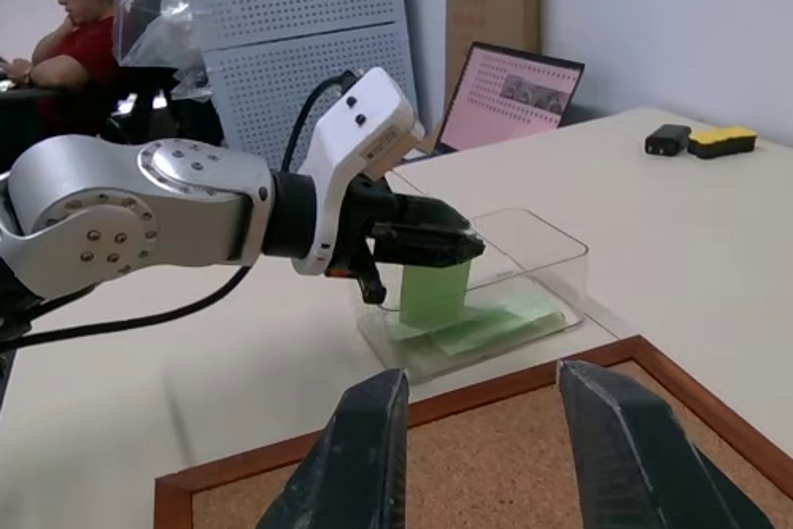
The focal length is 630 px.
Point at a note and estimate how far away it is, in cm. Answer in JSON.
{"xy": [436, 291], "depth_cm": 40.3}
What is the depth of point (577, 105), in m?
0.996
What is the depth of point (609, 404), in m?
0.079
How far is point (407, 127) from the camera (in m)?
0.313
